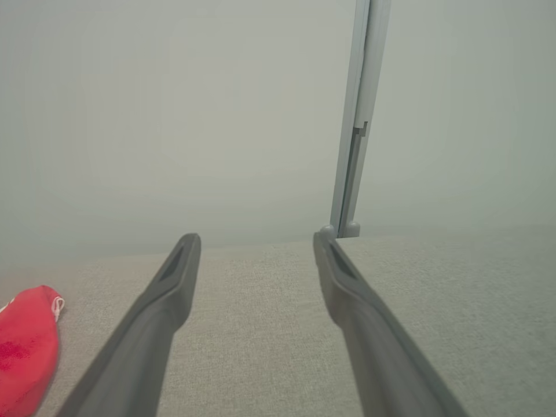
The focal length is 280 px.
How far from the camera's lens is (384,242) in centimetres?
45.2

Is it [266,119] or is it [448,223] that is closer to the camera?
[266,119]

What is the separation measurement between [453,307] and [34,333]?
421 millimetres

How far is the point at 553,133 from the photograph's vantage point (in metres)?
0.797

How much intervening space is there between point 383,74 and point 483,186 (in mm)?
458

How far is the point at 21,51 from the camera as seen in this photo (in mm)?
474

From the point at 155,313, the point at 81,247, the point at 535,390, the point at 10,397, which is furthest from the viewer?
the point at 81,247

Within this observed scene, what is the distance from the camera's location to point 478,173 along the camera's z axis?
808 millimetres

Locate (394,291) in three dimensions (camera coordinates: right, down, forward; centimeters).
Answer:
(13.4, 9.6, 33.1)

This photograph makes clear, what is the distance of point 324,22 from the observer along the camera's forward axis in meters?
0.577

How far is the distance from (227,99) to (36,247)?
559 mm

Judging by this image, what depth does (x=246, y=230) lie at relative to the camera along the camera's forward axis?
2.381ft

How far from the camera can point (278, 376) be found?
8.95 inches

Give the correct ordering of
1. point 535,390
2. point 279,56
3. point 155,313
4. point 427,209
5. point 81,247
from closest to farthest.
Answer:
point 155,313 → point 535,390 → point 279,56 → point 81,247 → point 427,209

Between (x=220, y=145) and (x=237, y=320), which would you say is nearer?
(x=237, y=320)

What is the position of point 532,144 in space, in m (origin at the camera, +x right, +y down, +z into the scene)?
(0.699, -0.176, 0.799)

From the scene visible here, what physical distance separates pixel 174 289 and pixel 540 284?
455mm

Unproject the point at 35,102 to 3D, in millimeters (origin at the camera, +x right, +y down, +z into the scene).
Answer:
(-462, -203, 510)

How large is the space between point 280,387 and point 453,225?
32.49 inches

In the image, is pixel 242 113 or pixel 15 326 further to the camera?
pixel 242 113

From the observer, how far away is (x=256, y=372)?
22.9cm

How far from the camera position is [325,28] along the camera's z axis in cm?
58.1

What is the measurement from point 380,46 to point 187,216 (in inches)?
22.42
